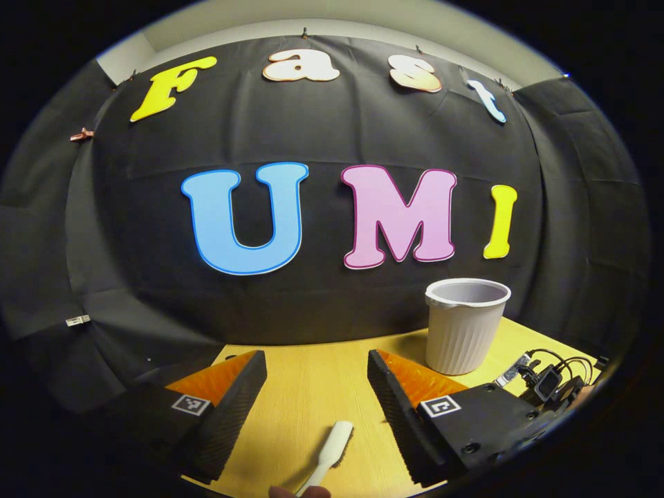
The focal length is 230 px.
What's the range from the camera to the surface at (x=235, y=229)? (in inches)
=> Around 19.8 inches.
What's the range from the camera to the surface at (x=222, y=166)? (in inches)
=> Around 17.9 inches.
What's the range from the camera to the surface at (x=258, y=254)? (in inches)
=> Around 20.6 inches.
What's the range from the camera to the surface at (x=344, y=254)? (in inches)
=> Around 22.4 inches.
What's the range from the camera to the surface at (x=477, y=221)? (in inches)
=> Around 23.7 inches.
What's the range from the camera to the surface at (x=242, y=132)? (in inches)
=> Around 17.4 inches.
